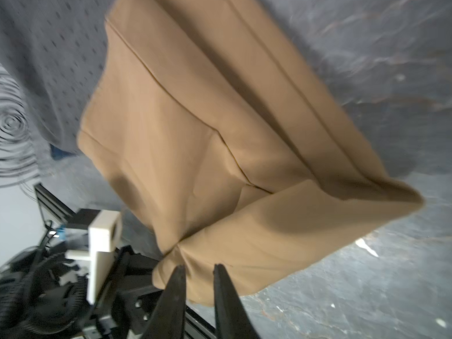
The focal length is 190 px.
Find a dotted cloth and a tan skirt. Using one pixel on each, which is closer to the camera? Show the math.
Dotted cloth: pixel (47, 41), depth ~ 27.3 cm
Tan skirt: pixel (220, 140), depth ~ 14.9 cm
Compare the depths: 14.9 < 27.3
Closer: tan skirt
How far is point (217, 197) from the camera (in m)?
0.170
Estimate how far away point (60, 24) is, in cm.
24.9
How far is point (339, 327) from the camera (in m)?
0.160
